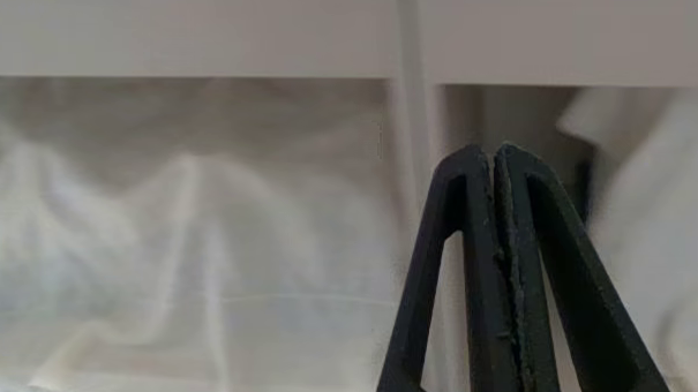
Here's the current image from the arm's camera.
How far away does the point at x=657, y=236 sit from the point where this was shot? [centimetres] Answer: 65.9 cm
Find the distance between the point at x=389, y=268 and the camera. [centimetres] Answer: 75.1 cm
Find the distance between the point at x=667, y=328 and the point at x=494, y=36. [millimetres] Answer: 409 mm
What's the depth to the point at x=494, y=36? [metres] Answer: 0.467 m
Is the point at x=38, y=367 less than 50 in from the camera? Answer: Yep
